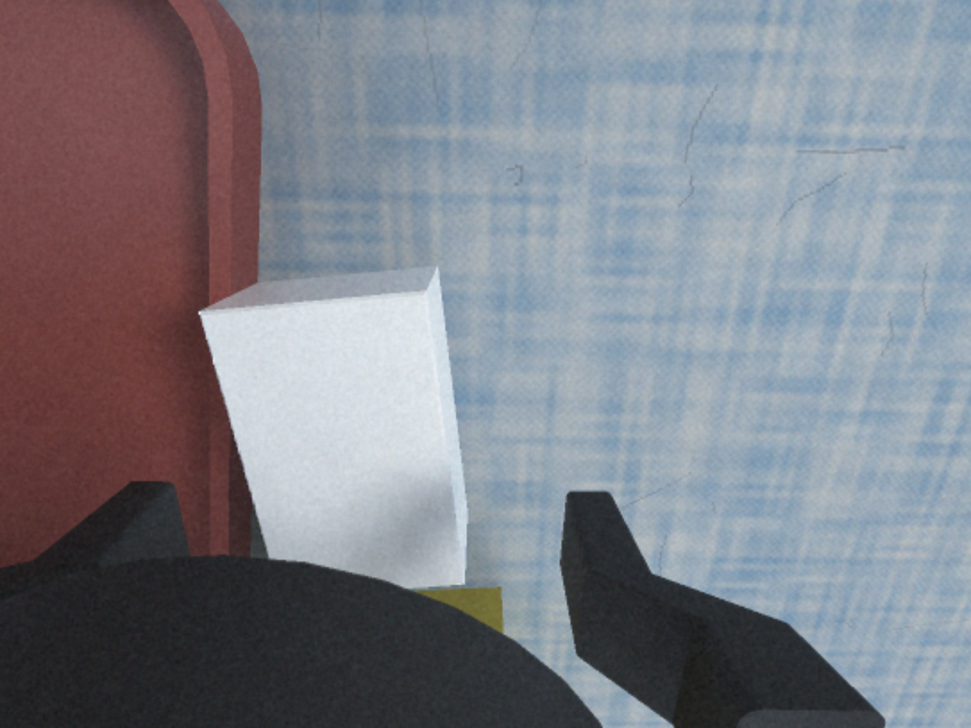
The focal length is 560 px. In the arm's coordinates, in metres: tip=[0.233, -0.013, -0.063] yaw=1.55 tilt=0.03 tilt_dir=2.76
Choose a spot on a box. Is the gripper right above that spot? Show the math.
Box: pixel (347, 421)
Spot straight below the gripper: (396, 451)
Error right in the picture ≈ -0.012 m
Error up in the picture ≈ 0.009 m
Picture right, in the arm's axes = (cos(yaw), sin(yaw)) = (cos(1.55), sin(1.55)) = (0.021, 1.000)
Picture up, in the arm's axes = (-sin(yaw), cos(yaw)) = (-1.000, 0.021)
Move = error right * picture right + error up * picture up = -0.012 * (0.021, 1.000) + 0.009 * (-1.000, 0.021) = (-0.009, -0.012) m
Target = tip + move = (0.233, -0.013) + (-0.009, -0.012) = (0.224, -0.025) m
Length of the move = sqrt((-0.009)^2 + (-0.012)^2) = 0.015 m
Lined up (within 0.02 m)? 0.015 < 0.02, so yes
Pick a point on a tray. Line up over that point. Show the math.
Tray: pixel (34, 240)
Spot straight below the gripper: (396, 451)
Error right in the picture ≈ -0.104 m
Error up in the picture ≈ 0.046 m
Picture right, in the arm's axes = (cos(yaw), sin(yaw)) = (cos(1.55), sin(1.55)) = (0.021, 1.000)
Picture up, in the arm's axes = (-sin(yaw), cos(yaw)) = (-1.000, 0.021)
Move = error right * picture right + error up * picture up = -0.104 * (0.021, 1.000) + 0.046 * (-1.000, 0.021) = (-0.048, -0.103) m
Target = tip + move = (0.233, -0.013) + (-0.048, -0.103) = (0.185, -0.116) m
Length of the move = sqrt((-0.048)^2 + (-0.103)^2) = 0.114 m
Lined up to begin with (within 0.02 m)? 0.114 >= 0.02, so no
